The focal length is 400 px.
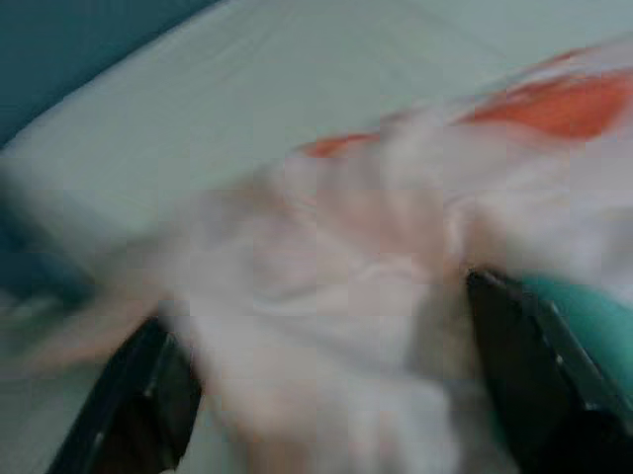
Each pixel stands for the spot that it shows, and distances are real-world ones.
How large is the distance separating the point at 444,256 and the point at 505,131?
49 mm

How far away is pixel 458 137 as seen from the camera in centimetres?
12.8

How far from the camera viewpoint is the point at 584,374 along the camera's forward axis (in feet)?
0.22

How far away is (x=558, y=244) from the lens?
10.1cm

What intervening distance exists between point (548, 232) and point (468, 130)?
4.4cm

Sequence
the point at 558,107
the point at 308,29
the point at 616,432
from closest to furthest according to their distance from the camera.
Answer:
1. the point at 616,432
2. the point at 558,107
3. the point at 308,29

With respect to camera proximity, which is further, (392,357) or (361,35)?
(361,35)

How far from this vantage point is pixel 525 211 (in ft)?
0.36

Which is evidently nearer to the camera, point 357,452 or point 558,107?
point 357,452

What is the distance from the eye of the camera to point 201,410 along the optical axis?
0.08m

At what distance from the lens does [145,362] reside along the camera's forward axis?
0.233 ft

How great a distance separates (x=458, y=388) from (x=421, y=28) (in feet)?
3.31

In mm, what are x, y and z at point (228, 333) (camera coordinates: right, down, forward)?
(-18, 19, 80)

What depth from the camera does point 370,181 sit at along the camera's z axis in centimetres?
11.8

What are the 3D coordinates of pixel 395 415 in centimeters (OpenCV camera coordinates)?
(1.4, 3.4, 7.6)

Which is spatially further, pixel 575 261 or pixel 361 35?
pixel 361 35

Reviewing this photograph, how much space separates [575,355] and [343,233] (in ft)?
0.21

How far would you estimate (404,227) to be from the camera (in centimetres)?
11.4

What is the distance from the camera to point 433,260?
0.11m

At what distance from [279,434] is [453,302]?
0.180 feet

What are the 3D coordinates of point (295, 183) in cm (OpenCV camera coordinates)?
(-0.8, -1.6, 12.7)

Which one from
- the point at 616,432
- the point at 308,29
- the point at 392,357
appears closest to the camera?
the point at 616,432

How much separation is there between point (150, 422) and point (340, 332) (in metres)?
0.04
